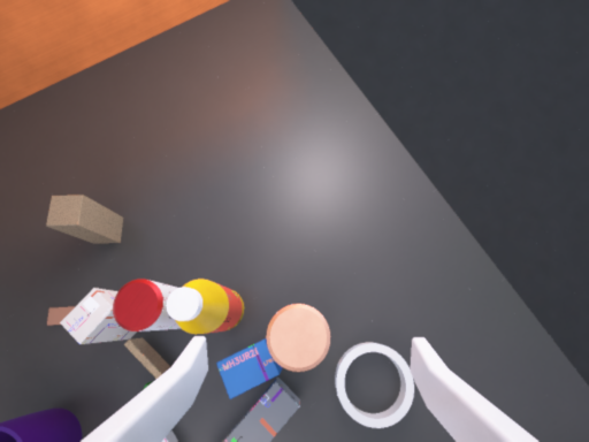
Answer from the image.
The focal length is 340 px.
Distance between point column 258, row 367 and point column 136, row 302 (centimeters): 15.6 cm
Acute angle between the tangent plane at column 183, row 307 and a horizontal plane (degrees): 0°
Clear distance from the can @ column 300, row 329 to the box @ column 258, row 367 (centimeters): 0.7 cm
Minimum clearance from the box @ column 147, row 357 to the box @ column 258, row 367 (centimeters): 7.1 cm
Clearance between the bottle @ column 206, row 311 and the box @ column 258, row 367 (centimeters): 3.2 cm
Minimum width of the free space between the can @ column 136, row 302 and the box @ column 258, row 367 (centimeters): 6.7 cm
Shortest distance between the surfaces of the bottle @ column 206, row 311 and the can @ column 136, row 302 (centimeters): 0.5 cm
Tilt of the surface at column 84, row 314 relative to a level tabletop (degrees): 0°
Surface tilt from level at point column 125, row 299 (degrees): 0°
